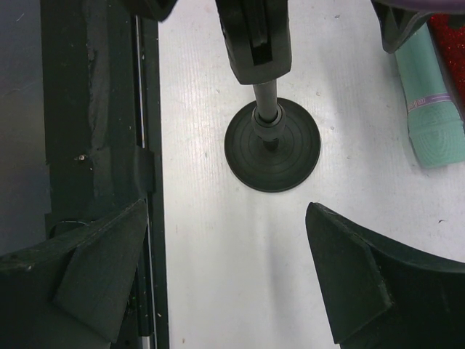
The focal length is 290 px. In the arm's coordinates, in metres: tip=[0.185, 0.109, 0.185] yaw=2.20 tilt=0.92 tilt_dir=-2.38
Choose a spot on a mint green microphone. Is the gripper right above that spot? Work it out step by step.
Mint green microphone: at (437, 134)
Where the gripper would land: (253, 196)
Error right in the picture ~ 0.180 m
Error up in the picture ~ 0.064 m
Picture right, in the arm's axes = (cos(yaw), sin(yaw)) = (cos(2.20), sin(2.20)) = (-0.589, 0.808)
Picture up, in the arm's axes = (-sin(yaw), cos(yaw)) = (-0.808, -0.589)
Move = error right * picture right + error up * picture up = 0.180 * (-0.589, 0.808) + 0.064 * (-0.808, -0.589) = (-0.158, 0.108) m
Target = tip + move = (0.185, 0.109) + (-0.158, 0.108) = (0.027, 0.217) m
Distance to move = sqrt((-0.158)**2 + 0.108**2) = 0.191 m
Lined up (within 0.02 m)? 0.191 >= 0.02, so no
